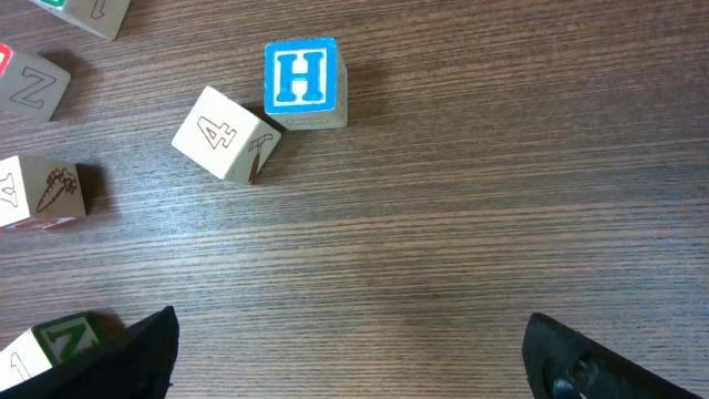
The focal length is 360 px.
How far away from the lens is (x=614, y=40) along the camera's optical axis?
15.9 cm

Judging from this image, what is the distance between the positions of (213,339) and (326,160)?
10.6cm

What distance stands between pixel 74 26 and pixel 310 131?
0.497ft

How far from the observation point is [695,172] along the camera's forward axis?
15.2 centimetres

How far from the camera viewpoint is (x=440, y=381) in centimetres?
16.2

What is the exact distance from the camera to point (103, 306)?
0.189 m

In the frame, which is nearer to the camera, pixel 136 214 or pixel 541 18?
pixel 541 18

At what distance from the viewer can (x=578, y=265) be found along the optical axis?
156 millimetres

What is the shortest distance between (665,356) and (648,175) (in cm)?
7.6

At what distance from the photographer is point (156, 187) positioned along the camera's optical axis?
7.38 inches

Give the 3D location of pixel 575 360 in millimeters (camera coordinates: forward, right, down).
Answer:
(74, 47, 34)

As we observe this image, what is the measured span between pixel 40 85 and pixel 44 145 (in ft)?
0.110

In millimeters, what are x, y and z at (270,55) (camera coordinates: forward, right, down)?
(149, -33, -59)

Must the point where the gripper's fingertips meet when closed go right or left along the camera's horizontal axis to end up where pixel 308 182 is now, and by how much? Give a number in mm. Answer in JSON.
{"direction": "left", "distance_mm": 21}

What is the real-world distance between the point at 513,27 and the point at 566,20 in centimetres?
2.3

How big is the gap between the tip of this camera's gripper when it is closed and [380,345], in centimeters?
8.1

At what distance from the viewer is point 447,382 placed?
6.37 inches

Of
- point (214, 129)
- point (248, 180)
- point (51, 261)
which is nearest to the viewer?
point (214, 129)

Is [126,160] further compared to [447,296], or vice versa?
[126,160]

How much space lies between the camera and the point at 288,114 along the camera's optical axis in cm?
14.9

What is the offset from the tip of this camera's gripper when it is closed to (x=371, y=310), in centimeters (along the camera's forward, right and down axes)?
(7.4, 1.0, 1.8)

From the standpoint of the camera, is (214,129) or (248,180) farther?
(248,180)

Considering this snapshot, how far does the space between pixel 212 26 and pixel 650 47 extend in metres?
0.209

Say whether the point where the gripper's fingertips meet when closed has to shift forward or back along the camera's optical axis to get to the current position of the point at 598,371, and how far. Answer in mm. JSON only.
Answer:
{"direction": "back", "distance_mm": 27}

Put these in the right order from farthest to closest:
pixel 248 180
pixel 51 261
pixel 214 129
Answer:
1. pixel 51 261
2. pixel 248 180
3. pixel 214 129

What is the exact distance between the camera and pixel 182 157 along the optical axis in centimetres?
18.6

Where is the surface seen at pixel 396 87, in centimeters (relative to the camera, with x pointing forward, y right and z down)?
(17.2, 2.2, -5.3)
